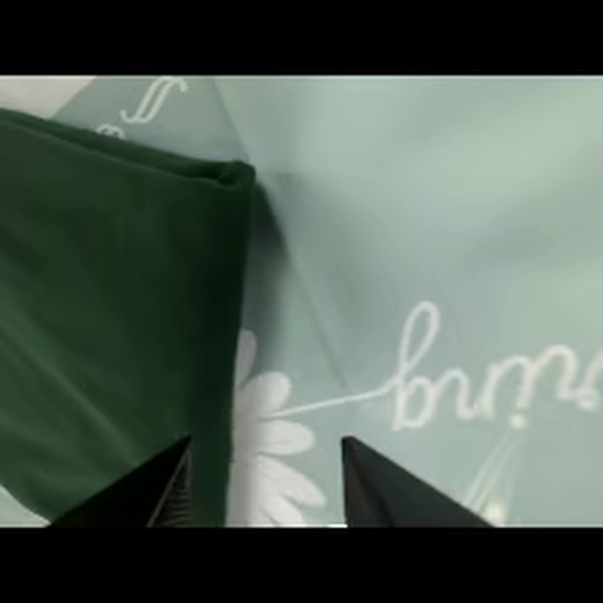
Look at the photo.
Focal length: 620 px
Operator: Is pixel (445,413) out past 100 millimeters from the camera?
Robot: Yep
Operator: What's the depth of pixel (232,464) in this frame (mm)? Answer in a sentence.
Robot: Pixel (232,464) lies at roughly 267 millimeters from the camera.
Operator: I need to know which is nearer the camera, pixel (318,327) or pixel (254,453). Answer in a sentence.
Robot: Looking at pixel (318,327) and pixel (254,453), what sits nearer the lens is pixel (318,327).
Operator: Is pixel (95,289) more remote from the camera than pixel (515,445)?
Robot: Yep
